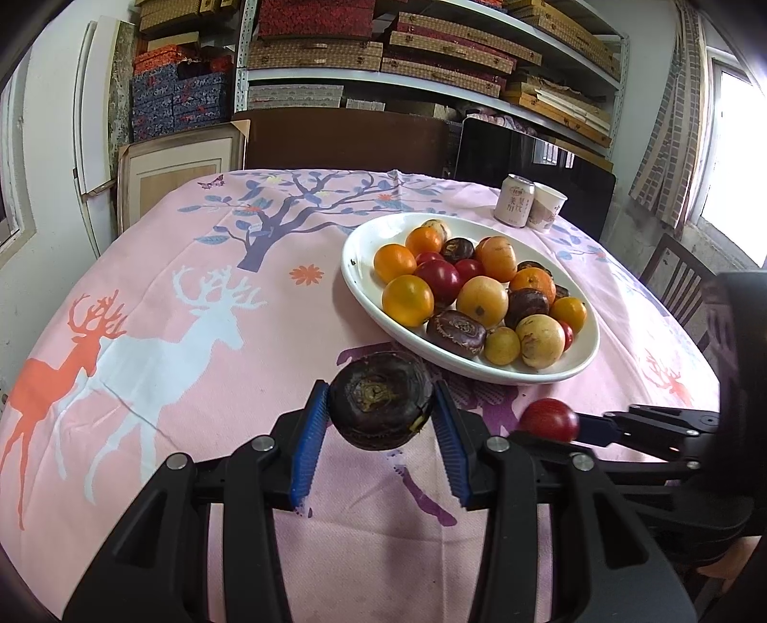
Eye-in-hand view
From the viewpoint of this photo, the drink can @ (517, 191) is 17.8 in away.
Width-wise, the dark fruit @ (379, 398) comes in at 1.6 in.
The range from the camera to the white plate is 12.8 in.
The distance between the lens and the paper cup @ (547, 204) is 18.0 in.
